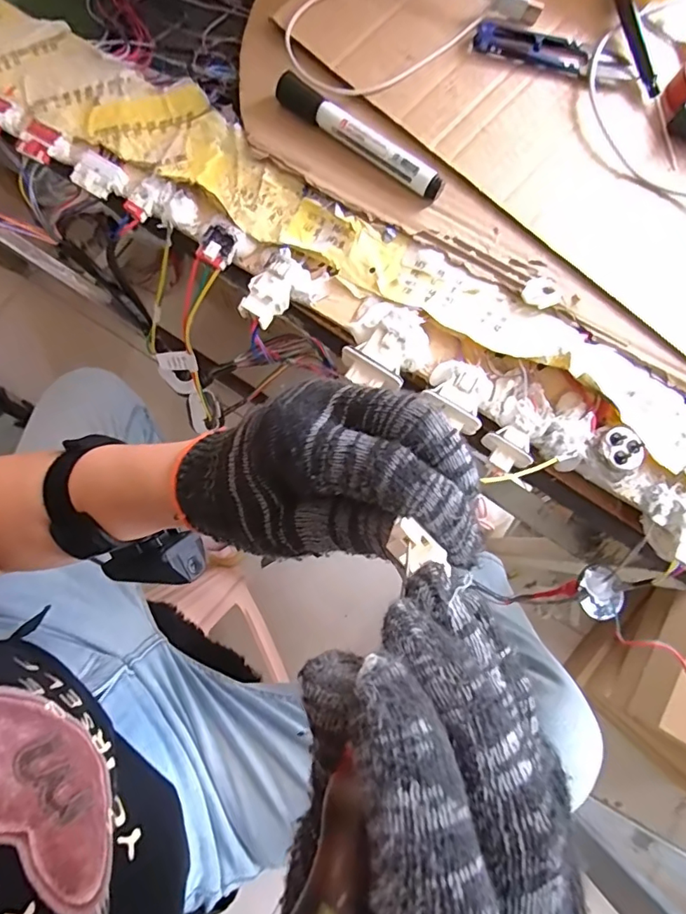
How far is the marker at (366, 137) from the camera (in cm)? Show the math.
Opposite edges: (277, 82), (440, 193)
Physical span across the line of sight ≈ 13.5 cm
Span in the image = sqrt((440 - 277)^2 + (193 - 82)^2) = 197 px
Focal length ≈ 500 px
Depth = focal length * physical span / span in the image = 500 * 13.5 / 197 = 34.3 cm
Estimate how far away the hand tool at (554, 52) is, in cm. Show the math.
Opposite edges: (474, 33), (636, 77)
Physical span across the line of sight ≈ 12.3 cm
Span in the image = sqrt((636 - 474)^2 + (77 - 33)^2) = 168 px
Depth = focal length * physical span / span in the image = 500 * 12.3 / 168 = 36.6 cm
